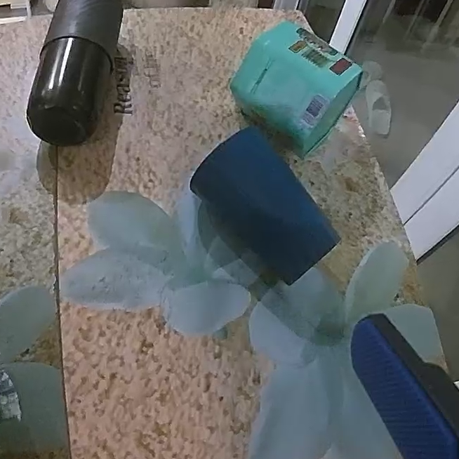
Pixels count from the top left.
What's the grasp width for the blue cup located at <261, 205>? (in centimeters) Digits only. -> 6.6
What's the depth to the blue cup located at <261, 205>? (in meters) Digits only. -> 0.317
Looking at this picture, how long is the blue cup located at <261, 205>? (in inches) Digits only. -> 4.5
